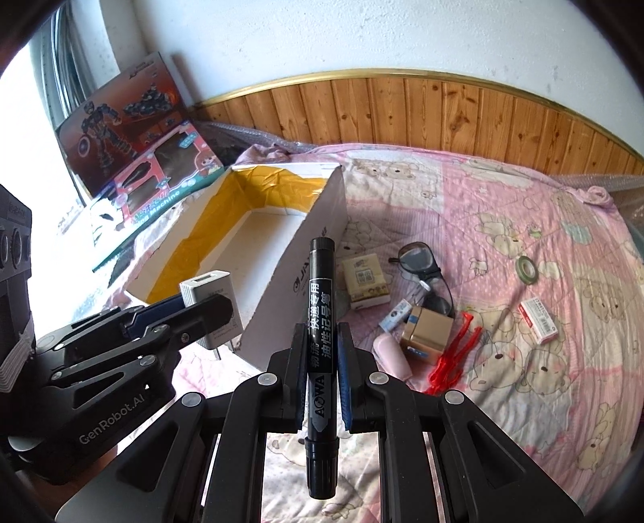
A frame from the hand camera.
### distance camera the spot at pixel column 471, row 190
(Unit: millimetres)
452 mm

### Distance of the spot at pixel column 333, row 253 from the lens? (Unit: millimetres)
131 mm

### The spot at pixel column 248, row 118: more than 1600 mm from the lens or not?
no

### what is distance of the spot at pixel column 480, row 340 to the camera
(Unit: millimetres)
259 mm

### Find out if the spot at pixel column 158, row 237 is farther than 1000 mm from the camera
no

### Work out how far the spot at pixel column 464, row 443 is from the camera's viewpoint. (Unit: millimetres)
46 mm

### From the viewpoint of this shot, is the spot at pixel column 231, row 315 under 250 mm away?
yes

